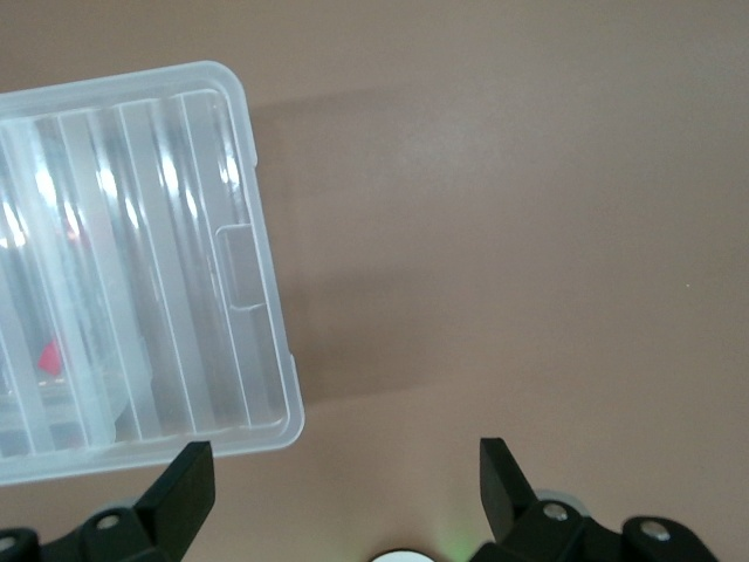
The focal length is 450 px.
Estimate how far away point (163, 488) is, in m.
0.119
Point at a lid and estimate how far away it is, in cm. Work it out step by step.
Location: (144, 345)
Opposite edges: (103, 78), (153, 462)
Apparent size = √((153 − 103)² + (462 − 78)²) = 387 px
Real size ≈ 40.8 cm
Distance = focal length × real size / apparent size = 450 × 40.8 / 387 = 47.4 cm
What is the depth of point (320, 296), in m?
0.642
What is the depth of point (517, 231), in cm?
62.4
